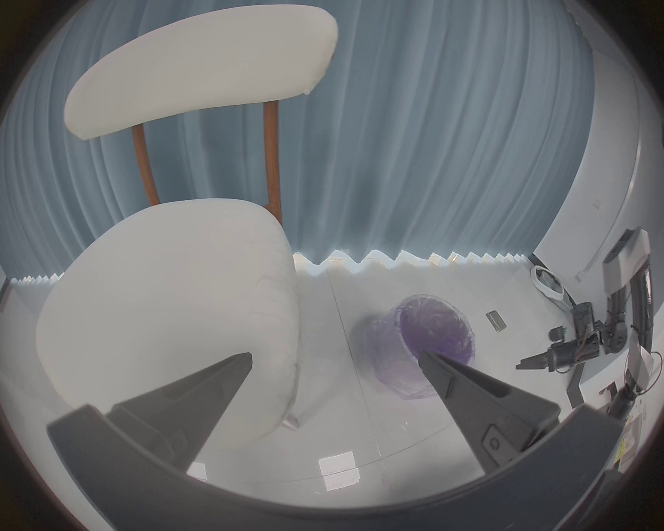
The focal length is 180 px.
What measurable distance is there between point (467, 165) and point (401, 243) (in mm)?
480

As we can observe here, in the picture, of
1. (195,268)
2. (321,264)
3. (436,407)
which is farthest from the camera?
(321,264)

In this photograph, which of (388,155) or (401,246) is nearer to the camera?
(388,155)

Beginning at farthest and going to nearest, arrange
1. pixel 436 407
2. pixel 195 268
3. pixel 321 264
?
pixel 321 264 > pixel 436 407 > pixel 195 268

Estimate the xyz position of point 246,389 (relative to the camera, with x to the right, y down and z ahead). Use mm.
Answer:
(-58, 85, 101)

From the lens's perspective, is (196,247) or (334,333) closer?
(196,247)

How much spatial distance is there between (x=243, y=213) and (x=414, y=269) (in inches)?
35.89

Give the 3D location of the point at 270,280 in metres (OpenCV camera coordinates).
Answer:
(-0.060, 0.015, 0.169)

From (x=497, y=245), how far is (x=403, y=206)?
101.2 centimetres

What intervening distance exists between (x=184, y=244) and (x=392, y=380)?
1.604 ft

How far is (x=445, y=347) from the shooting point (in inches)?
16.98

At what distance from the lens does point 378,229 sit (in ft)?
2.779

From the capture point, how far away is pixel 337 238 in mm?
831

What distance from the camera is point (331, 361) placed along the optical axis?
0.534 m

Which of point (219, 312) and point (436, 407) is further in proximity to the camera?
point (436, 407)

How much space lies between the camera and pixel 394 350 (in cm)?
37.7

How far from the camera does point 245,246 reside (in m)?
0.203

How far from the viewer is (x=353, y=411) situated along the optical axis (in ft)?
1.406

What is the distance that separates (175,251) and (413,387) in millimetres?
515

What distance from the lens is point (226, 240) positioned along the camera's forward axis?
20.7 centimetres

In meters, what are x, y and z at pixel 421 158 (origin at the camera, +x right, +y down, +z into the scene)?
(0.358, -0.427, 0.610)

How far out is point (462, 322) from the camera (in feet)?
1.376

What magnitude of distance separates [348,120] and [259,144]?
282 mm
